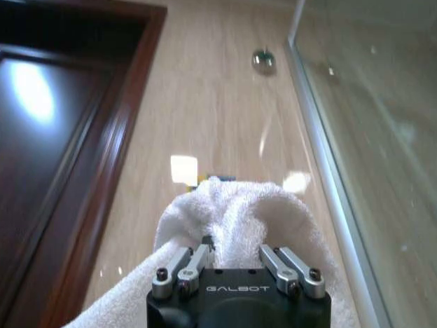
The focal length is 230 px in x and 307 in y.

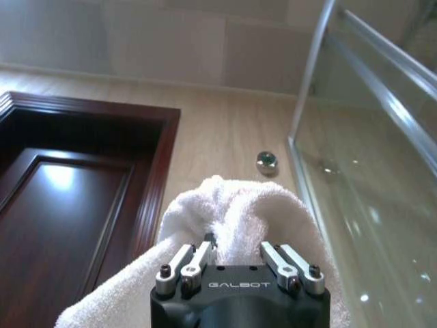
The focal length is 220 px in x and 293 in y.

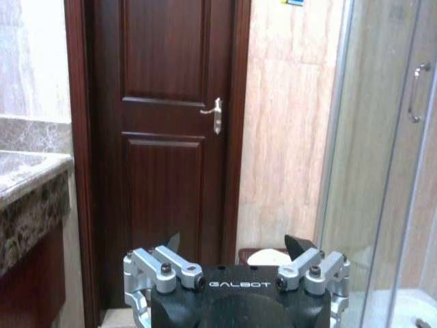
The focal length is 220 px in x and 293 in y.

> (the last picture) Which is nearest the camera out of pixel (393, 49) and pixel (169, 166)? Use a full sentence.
Of pixel (393, 49) and pixel (169, 166), the one in front from the camera's view is pixel (393, 49).
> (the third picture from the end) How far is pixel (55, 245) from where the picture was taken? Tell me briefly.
Measured from the camera, pixel (55, 245) is 55 centimetres away.
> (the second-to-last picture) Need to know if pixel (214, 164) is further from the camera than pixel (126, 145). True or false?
false
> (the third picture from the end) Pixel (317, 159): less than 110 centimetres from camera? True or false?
true
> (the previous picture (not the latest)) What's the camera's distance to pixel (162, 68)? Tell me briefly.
Pixel (162, 68) has a depth from the camera of 124 centimetres.
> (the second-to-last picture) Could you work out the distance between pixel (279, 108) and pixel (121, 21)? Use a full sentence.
Taking depth into account, pixel (279, 108) and pixel (121, 21) are 90 centimetres apart.
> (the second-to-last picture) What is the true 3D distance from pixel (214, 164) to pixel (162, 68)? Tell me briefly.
From pixel (214, 164) to pixel (162, 68) it is 60 centimetres.
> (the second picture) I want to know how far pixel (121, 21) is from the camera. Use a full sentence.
As far as I can tell, pixel (121, 21) is 113 centimetres from the camera.
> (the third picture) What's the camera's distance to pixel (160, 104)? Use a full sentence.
As far as I can tell, pixel (160, 104) is 124 centimetres from the camera.
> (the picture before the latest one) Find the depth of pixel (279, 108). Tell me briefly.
The z-distance from the camera to pixel (279, 108) is 123 centimetres.
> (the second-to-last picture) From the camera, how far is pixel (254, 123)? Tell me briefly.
Looking through the camera, pixel (254, 123) is about 113 centimetres away.
